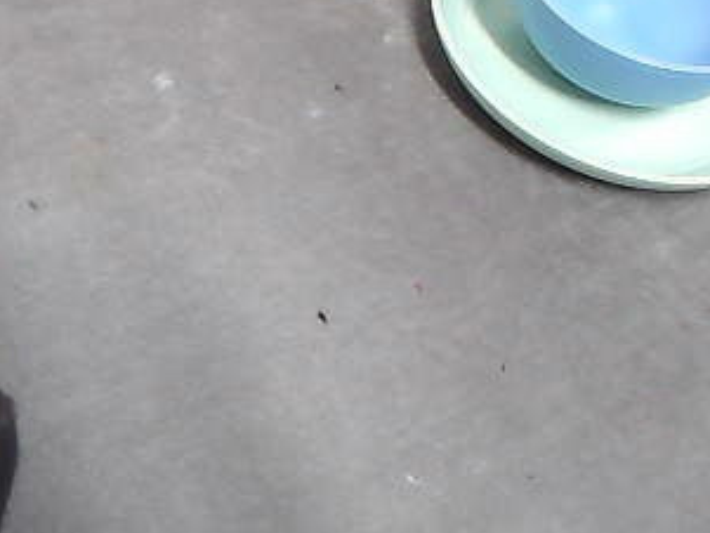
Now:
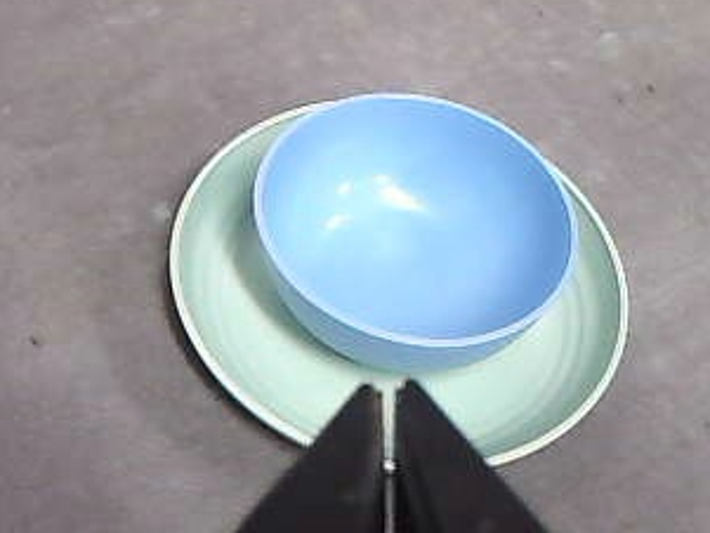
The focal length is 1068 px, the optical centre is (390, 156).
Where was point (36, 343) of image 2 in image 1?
[35, 206]
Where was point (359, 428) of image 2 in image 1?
on the gripper
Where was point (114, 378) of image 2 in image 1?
[114, 244]
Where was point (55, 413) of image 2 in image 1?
[54, 276]
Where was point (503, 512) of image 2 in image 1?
on the gripper
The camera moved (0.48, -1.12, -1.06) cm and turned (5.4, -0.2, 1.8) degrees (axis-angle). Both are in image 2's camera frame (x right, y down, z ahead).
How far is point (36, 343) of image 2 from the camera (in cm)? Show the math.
In image 1: (35, 206)
Lens distortion: small
Corrected for the turn = (35, 206) rotated by (-5.4, 0.2, -1.8) degrees = (39, 319)
Disparity in y = 319 − 343 = -24 px
Pixels from centre = 319 − 156 = 163 px
Depth = (focal length × move down − pixels from centre × move ahead) ÷ disparity = (1068 × (-1.12) − 163 × (-1.06)) ÷ (-24) = (-1196.16 − (-172.78)) ÷ (-24) = -1023.38 ÷ (-24) = 42.6 cm
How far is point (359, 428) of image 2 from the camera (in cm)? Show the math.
In image 1: it moves with the camera, so can't triangulate
Estimated depth ≈ 10.9 cm
